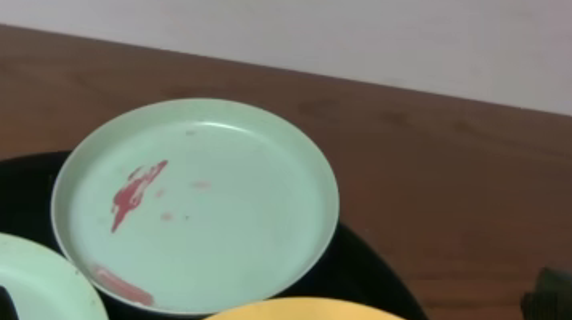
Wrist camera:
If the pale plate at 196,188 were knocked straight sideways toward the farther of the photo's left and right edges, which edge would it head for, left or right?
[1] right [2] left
[1]
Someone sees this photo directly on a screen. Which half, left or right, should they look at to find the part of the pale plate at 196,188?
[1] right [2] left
[2]
